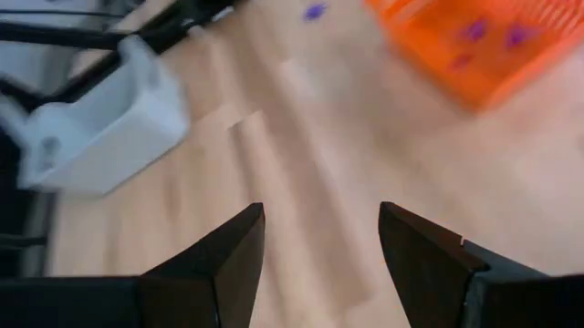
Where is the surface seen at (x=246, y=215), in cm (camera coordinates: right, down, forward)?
(-1.6, 1.6, 9.1)

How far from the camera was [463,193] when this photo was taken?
8.90 inches

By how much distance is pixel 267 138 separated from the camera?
1.070ft

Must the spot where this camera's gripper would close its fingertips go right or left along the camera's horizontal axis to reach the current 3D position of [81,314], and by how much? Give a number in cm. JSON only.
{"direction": "left", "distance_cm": 3.7}

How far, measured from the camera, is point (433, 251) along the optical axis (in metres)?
0.070

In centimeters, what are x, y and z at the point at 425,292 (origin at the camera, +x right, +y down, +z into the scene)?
(3.3, 3.3, 7.5)

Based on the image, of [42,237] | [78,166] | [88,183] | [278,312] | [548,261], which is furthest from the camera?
[42,237]

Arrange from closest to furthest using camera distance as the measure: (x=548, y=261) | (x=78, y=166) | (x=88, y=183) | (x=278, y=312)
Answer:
1. (x=548, y=261)
2. (x=278, y=312)
3. (x=78, y=166)
4. (x=88, y=183)

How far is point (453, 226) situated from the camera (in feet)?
0.723

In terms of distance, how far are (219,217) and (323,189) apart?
4.66 inches

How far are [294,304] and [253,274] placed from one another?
0.600 feet

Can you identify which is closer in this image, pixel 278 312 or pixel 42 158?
pixel 278 312

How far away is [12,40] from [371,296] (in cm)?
56.0

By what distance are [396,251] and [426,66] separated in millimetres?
227

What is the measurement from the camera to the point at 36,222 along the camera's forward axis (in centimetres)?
45.3

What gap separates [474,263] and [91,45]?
21.68 inches

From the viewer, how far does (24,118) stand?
1.555ft

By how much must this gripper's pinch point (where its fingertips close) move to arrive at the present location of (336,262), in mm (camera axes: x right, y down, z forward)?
(22, 64, 137)

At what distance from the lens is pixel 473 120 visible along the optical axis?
24.2 cm

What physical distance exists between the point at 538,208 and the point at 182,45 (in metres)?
0.493

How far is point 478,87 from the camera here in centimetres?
21.9

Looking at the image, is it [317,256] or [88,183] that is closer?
[317,256]

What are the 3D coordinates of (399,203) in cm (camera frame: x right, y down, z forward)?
(8.4, 3.3, 24.3)

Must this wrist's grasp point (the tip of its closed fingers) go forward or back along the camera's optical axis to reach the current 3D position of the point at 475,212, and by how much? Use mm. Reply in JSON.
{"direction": "forward", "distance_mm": 109}

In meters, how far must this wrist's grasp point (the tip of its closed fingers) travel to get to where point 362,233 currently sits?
0.149

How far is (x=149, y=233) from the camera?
0.347 metres

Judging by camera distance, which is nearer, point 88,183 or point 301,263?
point 301,263
